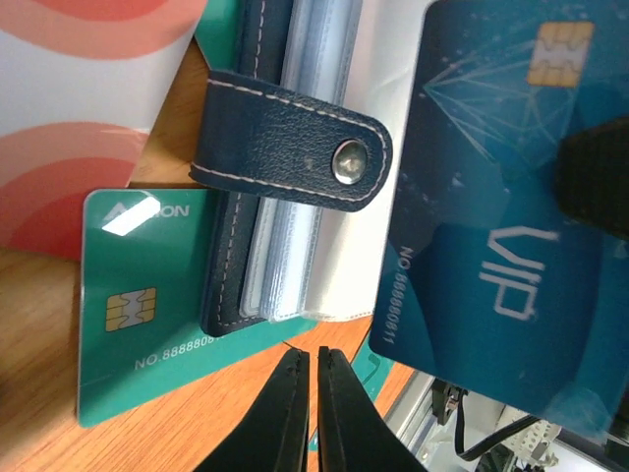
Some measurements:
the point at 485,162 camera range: 8.0 cm
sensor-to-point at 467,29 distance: 7.7 cm
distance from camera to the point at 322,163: 8.1 cm
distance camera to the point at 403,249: 9.3 cm
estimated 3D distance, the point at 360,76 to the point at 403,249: 4.5 cm
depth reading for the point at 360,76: 9.8 cm
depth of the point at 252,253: 9.8 cm
